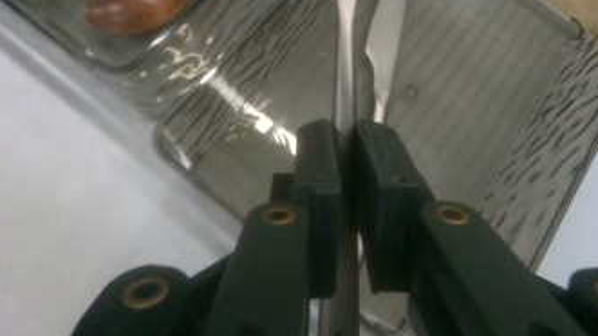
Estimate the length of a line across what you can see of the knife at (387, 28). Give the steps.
True size ≈ 1.9 cm
Endpoints: (371, 26), (399, 31)
Apparent size = √((399 − 371)² + (31 − 26)²) = 28 px
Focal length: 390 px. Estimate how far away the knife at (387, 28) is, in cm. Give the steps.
Distance = focal length × true size / apparent size = 390 × 1.9 / 28 = 26.5 cm
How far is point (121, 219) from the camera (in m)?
0.211
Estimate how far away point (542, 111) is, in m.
0.252
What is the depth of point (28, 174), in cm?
21.1
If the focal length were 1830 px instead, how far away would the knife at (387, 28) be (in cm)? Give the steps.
Distance = focal length × true size / apparent size = 1830 × 1.9 / 28 = 124.2 cm
